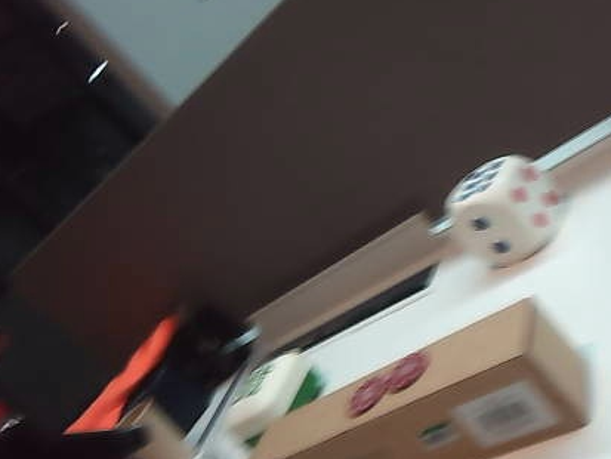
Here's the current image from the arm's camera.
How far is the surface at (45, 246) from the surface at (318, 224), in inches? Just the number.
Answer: 20
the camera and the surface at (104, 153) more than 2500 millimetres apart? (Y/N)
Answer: Y
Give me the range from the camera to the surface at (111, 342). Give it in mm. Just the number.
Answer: 1259
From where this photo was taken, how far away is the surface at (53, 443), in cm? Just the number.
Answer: 43
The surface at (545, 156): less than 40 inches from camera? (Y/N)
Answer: Y
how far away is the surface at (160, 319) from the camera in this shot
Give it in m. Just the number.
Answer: 1.17
